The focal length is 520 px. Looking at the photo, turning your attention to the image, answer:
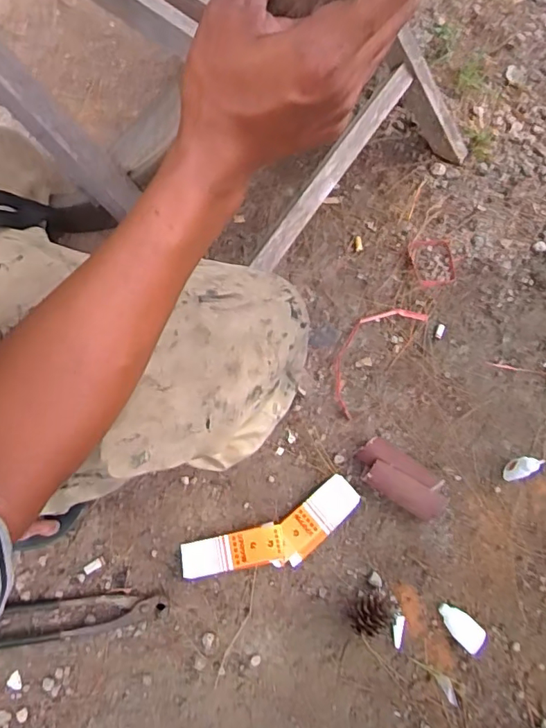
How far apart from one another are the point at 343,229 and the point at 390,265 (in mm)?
94

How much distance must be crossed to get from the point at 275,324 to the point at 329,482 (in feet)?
0.853

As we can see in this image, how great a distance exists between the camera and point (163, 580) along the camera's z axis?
64.8cm

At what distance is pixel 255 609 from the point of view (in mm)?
642

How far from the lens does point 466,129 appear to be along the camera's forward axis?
888 millimetres

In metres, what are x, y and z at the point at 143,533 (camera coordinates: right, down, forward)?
(-0.164, 0.215, 0.665)

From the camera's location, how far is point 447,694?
619 millimetres

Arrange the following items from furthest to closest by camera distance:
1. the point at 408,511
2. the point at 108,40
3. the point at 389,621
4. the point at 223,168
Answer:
the point at 108,40
the point at 408,511
the point at 389,621
the point at 223,168

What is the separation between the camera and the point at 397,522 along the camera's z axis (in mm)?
678

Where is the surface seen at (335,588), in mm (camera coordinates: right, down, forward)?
(78, 279, 653)

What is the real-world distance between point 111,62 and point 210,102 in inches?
30.88

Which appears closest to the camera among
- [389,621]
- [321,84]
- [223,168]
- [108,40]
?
[321,84]

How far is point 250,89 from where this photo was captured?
10.78 inches

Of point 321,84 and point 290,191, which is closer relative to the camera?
point 321,84

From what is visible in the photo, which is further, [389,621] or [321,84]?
[389,621]

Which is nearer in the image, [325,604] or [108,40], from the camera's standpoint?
[325,604]

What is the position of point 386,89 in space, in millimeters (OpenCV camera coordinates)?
(164, -398, 761)

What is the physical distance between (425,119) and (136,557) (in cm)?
77.3

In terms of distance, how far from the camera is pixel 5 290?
440 millimetres

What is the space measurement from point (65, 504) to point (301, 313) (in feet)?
1.024

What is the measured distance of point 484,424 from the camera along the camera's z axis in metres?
0.732

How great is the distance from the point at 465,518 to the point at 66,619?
513 mm

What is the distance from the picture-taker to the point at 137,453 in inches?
16.78
